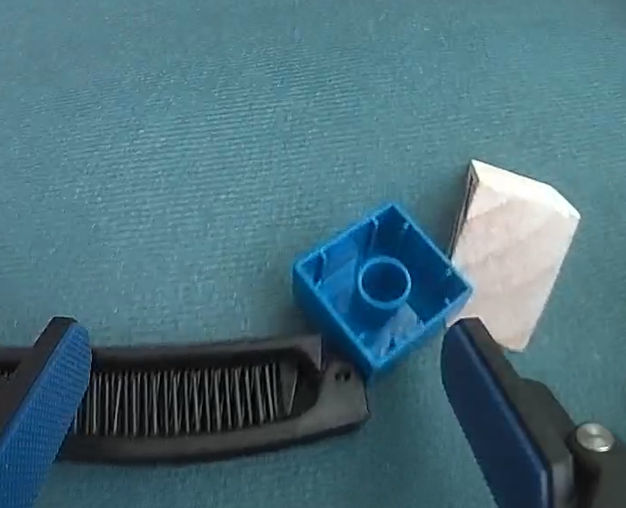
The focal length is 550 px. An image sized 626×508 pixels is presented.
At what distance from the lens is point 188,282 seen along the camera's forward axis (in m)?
0.150

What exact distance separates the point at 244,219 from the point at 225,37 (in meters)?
0.088

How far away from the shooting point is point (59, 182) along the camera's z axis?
16.4cm

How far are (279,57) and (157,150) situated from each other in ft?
0.205

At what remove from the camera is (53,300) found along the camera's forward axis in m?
0.143

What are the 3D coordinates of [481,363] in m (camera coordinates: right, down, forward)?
(0.032, 0.021, 0.098)

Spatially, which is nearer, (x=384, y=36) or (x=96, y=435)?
(x=96, y=435)

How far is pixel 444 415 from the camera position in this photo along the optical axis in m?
0.135

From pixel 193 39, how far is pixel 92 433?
0.156 m

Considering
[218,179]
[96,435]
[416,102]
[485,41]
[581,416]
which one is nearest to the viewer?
[96,435]

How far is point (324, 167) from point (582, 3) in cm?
18.3

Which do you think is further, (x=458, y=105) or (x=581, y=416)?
(x=458, y=105)

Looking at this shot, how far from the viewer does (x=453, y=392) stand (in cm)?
10.9

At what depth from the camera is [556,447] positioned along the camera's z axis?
0.075m

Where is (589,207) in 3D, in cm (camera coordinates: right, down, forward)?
(9.6, -1.3, 17.2)

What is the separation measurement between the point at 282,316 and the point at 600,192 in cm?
11.9

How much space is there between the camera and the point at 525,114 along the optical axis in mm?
192

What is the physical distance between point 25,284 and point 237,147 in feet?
0.265

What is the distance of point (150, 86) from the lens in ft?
0.618

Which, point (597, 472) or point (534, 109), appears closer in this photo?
point (597, 472)

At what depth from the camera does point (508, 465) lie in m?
0.082

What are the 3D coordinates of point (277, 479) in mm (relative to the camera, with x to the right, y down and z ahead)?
(-8, 55, 125)

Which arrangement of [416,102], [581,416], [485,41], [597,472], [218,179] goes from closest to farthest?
1. [597,472]
2. [581,416]
3. [218,179]
4. [416,102]
5. [485,41]
